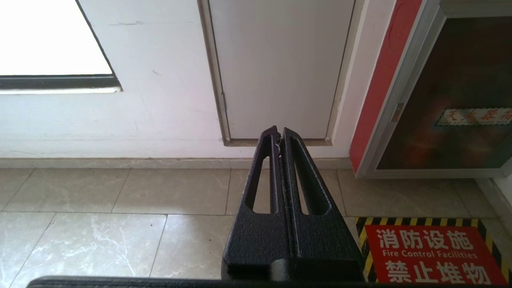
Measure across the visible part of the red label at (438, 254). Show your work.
Physical size ≈ 50.2 cm
Edge pixels: (371, 253), (491, 255)
Size in the image = √((491 − 371)² + (255 − 253)²) = 120 px
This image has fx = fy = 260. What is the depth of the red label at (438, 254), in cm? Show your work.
Depth = focal length × physical size / size in the image = 260 × 50.2 / 120 = 108.8 cm
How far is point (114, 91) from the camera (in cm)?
114.3
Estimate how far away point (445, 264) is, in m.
1.100
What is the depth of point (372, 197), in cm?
132.4
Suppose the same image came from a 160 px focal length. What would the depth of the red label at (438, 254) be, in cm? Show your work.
Depth = focal length × physical size / size in the image = 160 × 50.2 / 120 = 66.9 cm
